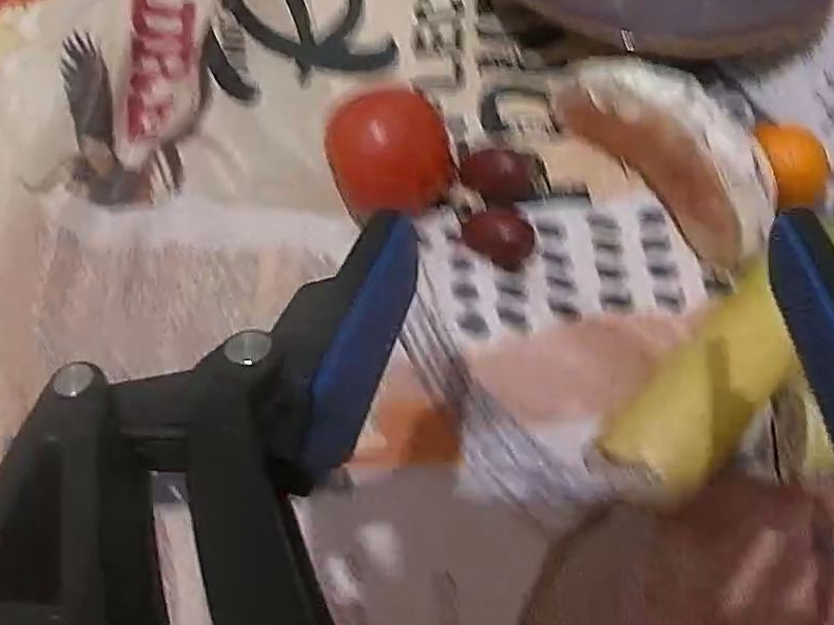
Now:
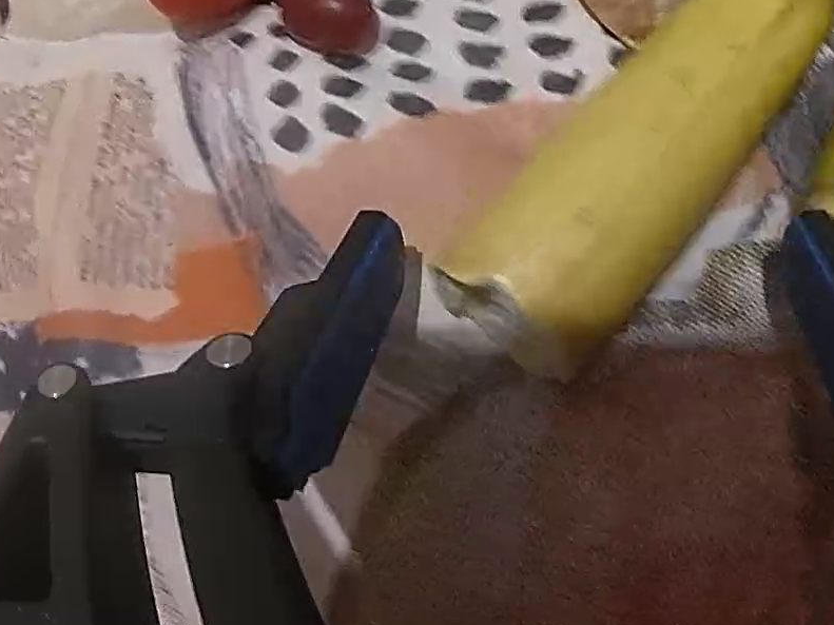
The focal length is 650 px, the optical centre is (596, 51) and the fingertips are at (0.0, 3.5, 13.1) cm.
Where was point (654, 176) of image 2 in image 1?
[746, 392]
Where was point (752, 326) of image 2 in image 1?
[802, 471]
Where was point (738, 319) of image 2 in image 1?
[793, 468]
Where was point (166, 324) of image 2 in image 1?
[374, 456]
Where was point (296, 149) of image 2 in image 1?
[478, 335]
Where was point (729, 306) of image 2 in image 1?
[786, 460]
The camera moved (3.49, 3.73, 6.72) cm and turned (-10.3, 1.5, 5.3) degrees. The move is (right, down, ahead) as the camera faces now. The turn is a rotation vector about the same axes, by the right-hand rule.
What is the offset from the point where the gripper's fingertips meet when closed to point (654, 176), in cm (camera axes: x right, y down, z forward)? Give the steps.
In image 1: (746, 392)
Lens distortion: too large to triangulate
Depth by eye ≈ 11.3 cm
Right of the camera = (x - centre x) · depth / focal length = (654 - 596) · 11.3 / 650 = 1.0 cm
Down from the camera = (y - centre y) · depth / focal length = (176 - 51) · 11.3 / 650 = 2.2 cm
From the fingertips = (right, down, depth) - fingertips = (1.0, 2.2, 11.3) - (0.0, 3.5, 13.1) = (1.0, -1.3, -1.8) cm
Between the fingers? maybe
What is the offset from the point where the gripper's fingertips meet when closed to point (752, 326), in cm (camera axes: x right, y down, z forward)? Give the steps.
In image 1: (802, 471)
Lens distortion: too large to triangulate
Depth by eye ≈ 12.3 cm
Right of the camera ≈ 3.2 cm
Down from the camera ≈ 5.7 cm
From the fingertips = (right, down, depth) - fingertips = (3.2, 5.7, 12.3) - (0.0, 3.5, 13.1) = (3.2, 2.2, -0.8) cm
Between the fingers? no
